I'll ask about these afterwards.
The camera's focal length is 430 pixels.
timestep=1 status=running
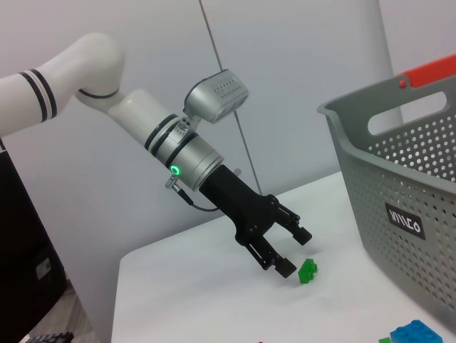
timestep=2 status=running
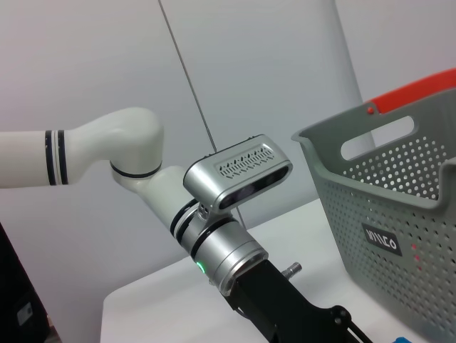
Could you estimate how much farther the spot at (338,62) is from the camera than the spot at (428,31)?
~4.9 in.
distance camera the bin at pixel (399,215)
~13.5 in.
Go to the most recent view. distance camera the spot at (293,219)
~30.3 in.
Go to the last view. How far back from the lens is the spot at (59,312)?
~30.0 in.
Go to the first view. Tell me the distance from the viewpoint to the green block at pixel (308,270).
~20.7 in.
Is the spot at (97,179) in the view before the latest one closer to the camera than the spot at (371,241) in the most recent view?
No.
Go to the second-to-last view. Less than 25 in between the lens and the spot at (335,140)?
Yes.
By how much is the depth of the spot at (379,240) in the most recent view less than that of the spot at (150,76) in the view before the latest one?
14.4 in.
